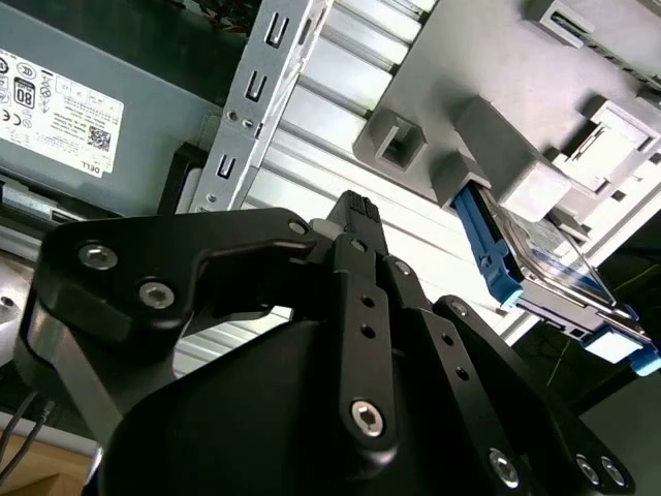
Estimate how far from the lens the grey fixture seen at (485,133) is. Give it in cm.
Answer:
27.4
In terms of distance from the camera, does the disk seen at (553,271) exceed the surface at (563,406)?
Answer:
yes
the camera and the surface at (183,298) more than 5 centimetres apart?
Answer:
yes
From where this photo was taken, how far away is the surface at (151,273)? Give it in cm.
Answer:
7.6
